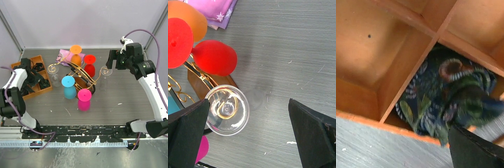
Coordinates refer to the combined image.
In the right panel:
the orange tray at x=347, y=46 left/right of gripper ... Left
the orange tray at x=347, y=46 offset from fingertips along pointing direction ... 6.4 centimeters
